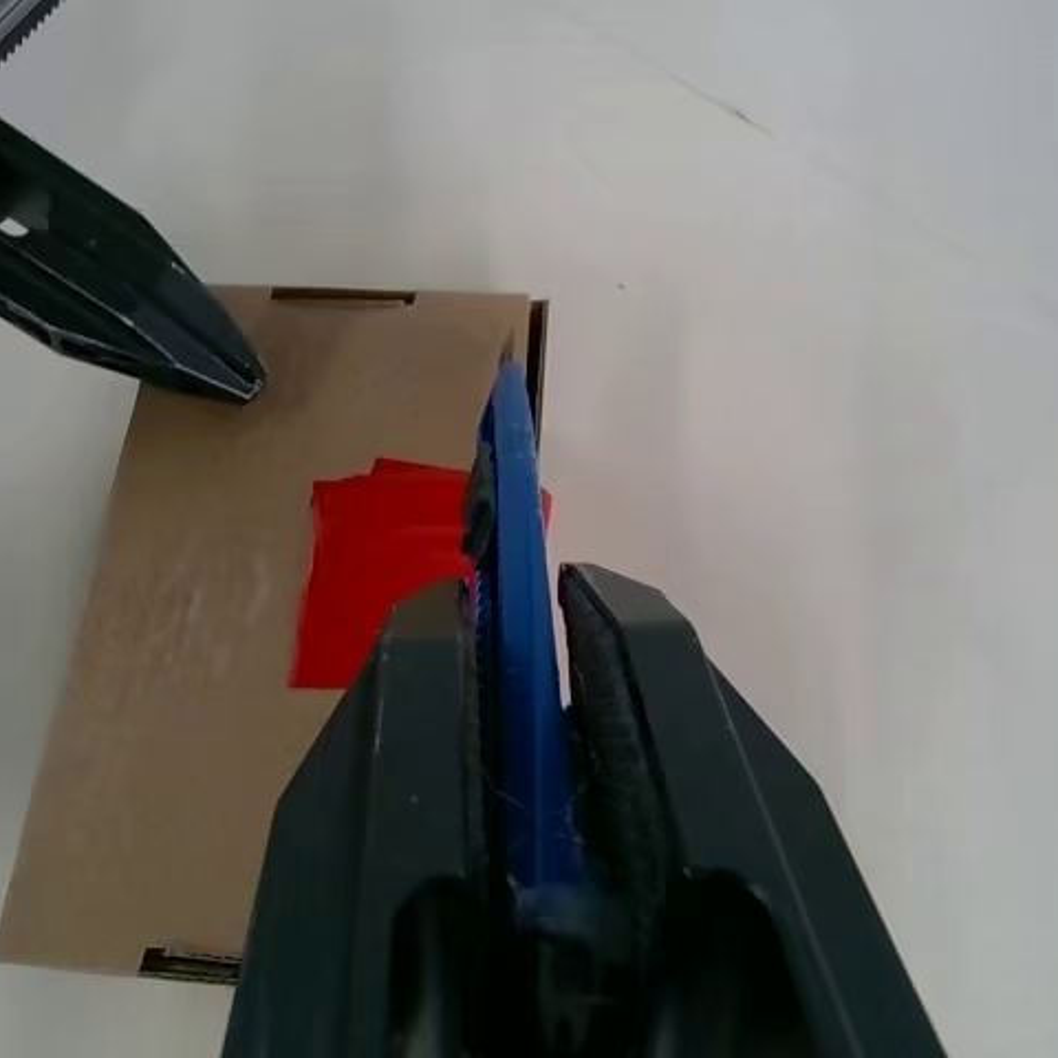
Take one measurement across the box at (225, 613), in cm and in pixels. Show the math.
True size ≈ 15.0 cm
Opposite edges: (37, 965), (397, 293)
Size in the image = sqrt((397 - 37)^2 + (965 - 293)^2) = 762 px
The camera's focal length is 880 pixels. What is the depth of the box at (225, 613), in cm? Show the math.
Distance = focal length * true size / size in the image = 880 * 15.0 / 762 = 17.3 cm
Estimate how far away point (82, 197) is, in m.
0.175
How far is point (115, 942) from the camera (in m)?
0.143
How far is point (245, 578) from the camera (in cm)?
17.3
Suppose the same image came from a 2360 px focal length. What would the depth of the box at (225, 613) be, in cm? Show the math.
Distance = focal length * true size / size in the image = 2360 * 15.0 / 762 = 46.5 cm
